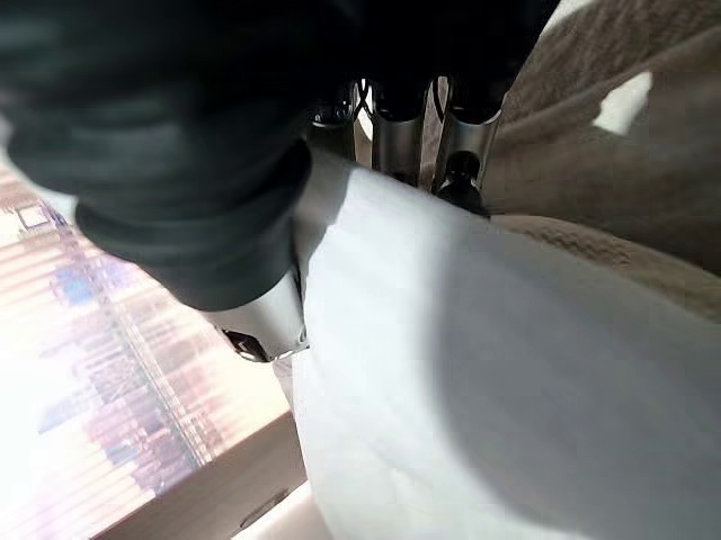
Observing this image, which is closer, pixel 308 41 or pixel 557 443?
pixel 308 41

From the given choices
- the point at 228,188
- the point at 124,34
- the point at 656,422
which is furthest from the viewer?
the point at 656,422

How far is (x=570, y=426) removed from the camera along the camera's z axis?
0.306 ft

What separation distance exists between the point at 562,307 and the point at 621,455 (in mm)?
39

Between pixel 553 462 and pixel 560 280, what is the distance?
51 millimetres

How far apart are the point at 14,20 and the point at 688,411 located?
146mm

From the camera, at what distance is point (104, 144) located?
1.99 inches

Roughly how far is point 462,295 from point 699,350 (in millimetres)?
65

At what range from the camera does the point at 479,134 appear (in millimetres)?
119

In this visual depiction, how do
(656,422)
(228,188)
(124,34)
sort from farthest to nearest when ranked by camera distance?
(656,422) → (228,188) → (124,34)

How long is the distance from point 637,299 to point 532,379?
0.141 feet

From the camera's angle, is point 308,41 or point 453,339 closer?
point 308,41

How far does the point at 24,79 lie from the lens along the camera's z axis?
0.042 m

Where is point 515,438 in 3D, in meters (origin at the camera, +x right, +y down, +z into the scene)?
(0.045, 0.046, 0.098)

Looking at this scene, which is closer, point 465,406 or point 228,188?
point 228,188

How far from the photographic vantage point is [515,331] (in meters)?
0.098

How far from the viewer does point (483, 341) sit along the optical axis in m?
0.100

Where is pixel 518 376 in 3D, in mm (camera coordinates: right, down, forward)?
(46, 29, 98)

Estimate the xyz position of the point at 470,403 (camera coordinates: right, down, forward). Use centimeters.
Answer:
(3.3, 3.7, 10.1)

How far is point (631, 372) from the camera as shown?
3.58 inches

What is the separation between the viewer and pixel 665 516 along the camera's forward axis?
7.9 cm

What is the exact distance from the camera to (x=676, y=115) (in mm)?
132
